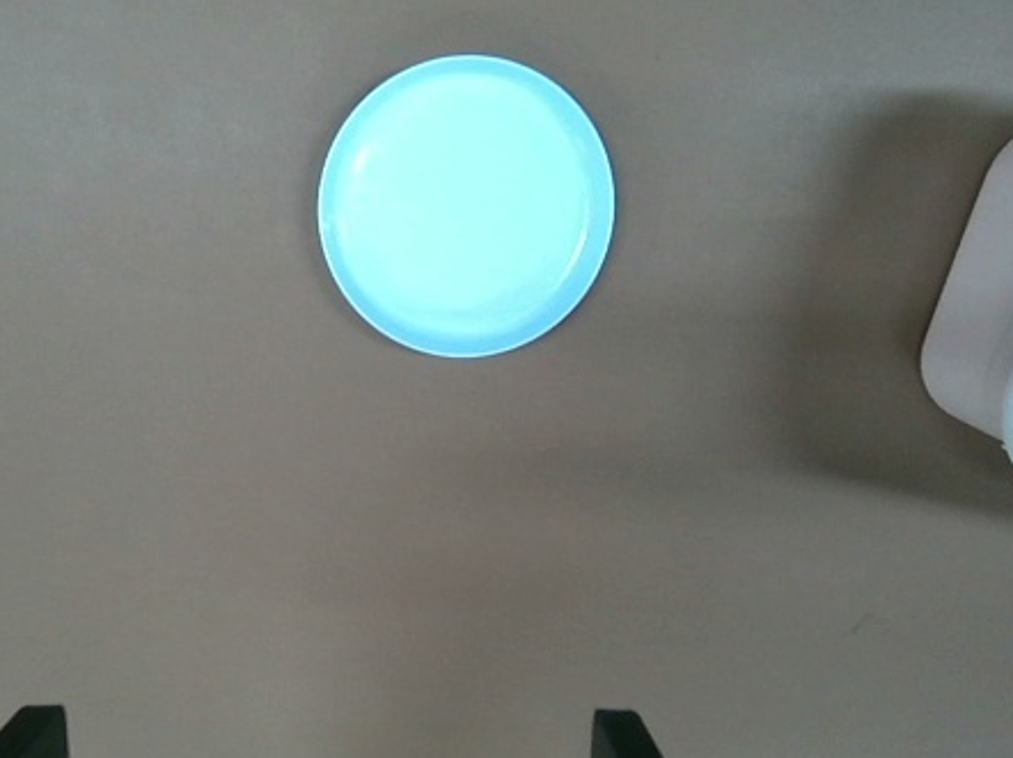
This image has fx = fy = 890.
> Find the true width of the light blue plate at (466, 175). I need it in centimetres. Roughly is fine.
18
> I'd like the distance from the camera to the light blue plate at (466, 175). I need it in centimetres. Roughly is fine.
56
